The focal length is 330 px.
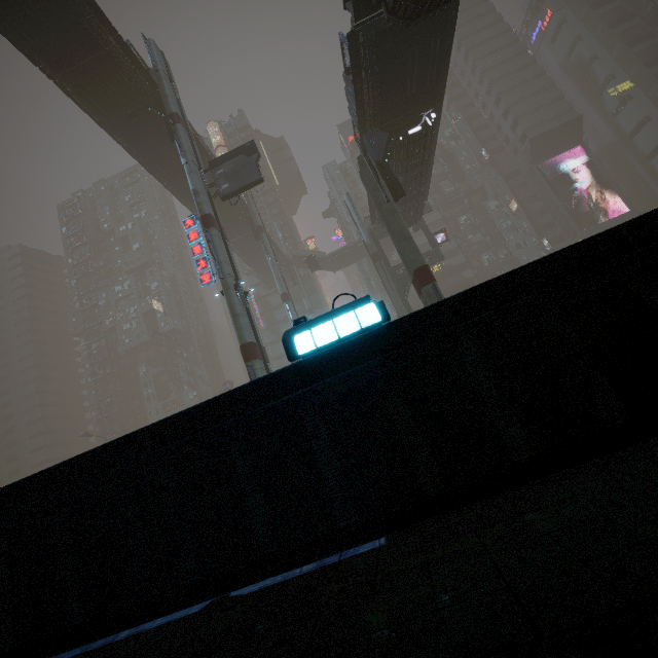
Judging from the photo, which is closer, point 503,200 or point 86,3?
point 86,3

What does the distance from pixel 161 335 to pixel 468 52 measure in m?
79.8

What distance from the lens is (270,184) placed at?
68.4 meters

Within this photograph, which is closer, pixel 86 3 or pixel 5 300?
pixel 86 3

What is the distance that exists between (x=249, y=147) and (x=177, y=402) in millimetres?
56291

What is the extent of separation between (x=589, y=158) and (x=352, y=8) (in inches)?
2612

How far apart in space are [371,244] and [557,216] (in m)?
42.9

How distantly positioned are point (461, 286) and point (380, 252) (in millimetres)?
24917

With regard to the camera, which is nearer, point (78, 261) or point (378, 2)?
point (378, 2)

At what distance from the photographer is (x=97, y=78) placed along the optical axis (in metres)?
23.2

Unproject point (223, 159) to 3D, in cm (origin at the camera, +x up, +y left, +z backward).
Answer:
(1197, 746, -2328)

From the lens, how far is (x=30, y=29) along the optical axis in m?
19.8

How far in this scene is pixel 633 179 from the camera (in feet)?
235

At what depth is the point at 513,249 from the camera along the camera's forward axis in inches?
2248

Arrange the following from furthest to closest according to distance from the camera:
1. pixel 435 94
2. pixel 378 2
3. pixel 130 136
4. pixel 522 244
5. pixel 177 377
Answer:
pixel 177 377, pixel 522 244, pixel 130 136, pixel 435 94, pixel 378 2

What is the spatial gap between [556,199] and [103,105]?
64149mm

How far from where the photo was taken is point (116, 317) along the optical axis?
224 feet

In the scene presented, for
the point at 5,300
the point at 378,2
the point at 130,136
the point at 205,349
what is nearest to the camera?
the point at 378,2

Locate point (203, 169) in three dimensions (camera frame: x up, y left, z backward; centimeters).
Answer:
(1159, 913, -2384)

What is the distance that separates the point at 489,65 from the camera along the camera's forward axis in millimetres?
60656

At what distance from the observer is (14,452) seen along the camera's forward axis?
6938cm

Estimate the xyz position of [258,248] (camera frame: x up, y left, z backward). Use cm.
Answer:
(1209, 1055, -4928)

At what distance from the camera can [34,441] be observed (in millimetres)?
68938
